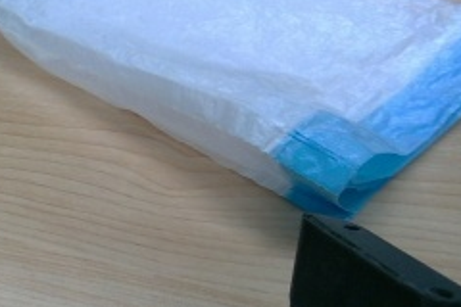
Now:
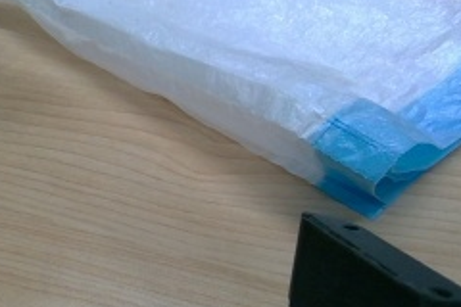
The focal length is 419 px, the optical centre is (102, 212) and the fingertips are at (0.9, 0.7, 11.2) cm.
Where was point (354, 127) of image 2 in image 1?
[315, 140]
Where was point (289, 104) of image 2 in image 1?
[251, 119]
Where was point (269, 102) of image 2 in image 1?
[233, 117]
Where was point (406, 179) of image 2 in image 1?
[370, 187]
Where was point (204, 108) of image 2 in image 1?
[173, 123]
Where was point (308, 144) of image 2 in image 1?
[271, 158]
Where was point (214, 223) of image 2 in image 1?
[185, 240]
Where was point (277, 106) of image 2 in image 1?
[240, 121]
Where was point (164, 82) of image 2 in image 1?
[133, 98]
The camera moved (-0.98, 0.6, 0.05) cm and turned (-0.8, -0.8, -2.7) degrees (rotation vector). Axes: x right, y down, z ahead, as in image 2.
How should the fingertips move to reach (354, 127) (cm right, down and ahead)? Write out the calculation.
Match in image 1: (315, 140)
Lens distortion: small
Corrected for the turn = (315, 140) rotated by (0.8, 0.8, 2.7) degrees = (326, 144)
Disparity in x = 326 - 354 = -28 px
Pixels from centre = 326 - 102 = 224 px
Depth = (focal length * move right - pixels from centre * move ahead) / disparity = (419 * (-0.98) - 224 * 0.05) / (-28) = (-410.62 - 11.2) / (-28) = -421.82 / (-28) = 15.1 cm
Right of the camera = (x - centre x) * depth / focal length = (354 - 102) * 15.1 / 419 = 9.1 cm
Down from the camera = (y - centre y) * depth / focal length = (127 - 212) * 15.1 / 419 = -3.1 cm
From the fingertips = (right, down, depth) - fingertips = (9.1, -3.1, 15.1) - (0.9, 0.7, 11.2) = (8.2, -3.8, 3.9) cm
Between the fingers? no
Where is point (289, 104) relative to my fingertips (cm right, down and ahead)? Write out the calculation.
Match in image 1: (251, 119)
Lens distortion: small
Corrected for the turn = (251, 119) rotated by (0.8, 0.8, 2.7) degrees = (262, 120)
Disparity in x = 262 - 289 = -27 px
Pixels from centre = 262 - 102 = 160 px
Depth = (focal length * move right - pixels from centre * move ahead) / disparity = (419 * (-0.98) - 160 * 0.05) / (-27) = (-410.62 - 8) / (-27) = -418.62 / (-27) = 15.5 cm
Right of the camera = (x - centre x) * depth / focal length = (289 - 102) * 15.5 / 419 = 6.9 cm
Down from the camera = (y - centre y) * depth / focal length = (104 - 212) * 15.5 / 419 = -4.0 cm
From the fingertips = (right, down, depth) - fingertips = (6.9, -4.0, 15.5) - (0.9, 0.7, 11.2) = (6.0, -4.7, 4.3) cm
Between the fingers? no
